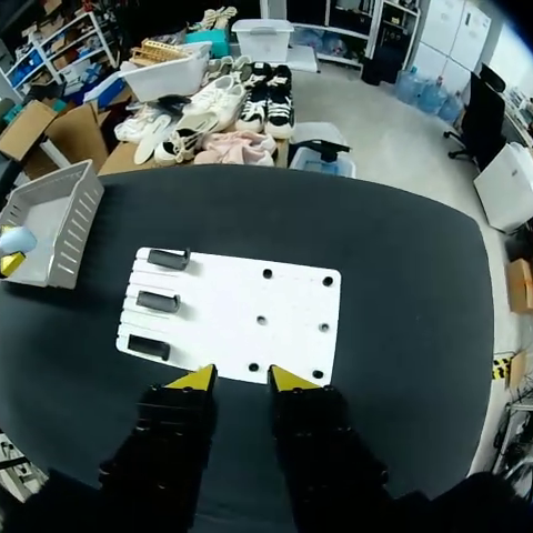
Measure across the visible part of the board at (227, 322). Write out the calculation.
True size: about 16.0 cm
Endpoints: (221, 377), (236, 256)
Size in pixels = sqrt((236 - 221)^2 + (377 - 256)^2) = 122 px
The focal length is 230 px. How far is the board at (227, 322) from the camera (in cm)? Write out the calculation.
Distance from the camera = focal length * true size / size in pixels = 230 * 16.0 / 122 = 30.2 cm
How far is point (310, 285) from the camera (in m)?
0.298
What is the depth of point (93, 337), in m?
0.310
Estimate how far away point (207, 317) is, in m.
0.298
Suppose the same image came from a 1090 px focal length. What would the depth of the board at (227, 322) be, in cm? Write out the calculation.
Distance from the camera = focal length * true size / size in pixels = 1090 * 16.0 / 122 = 143.0 cm
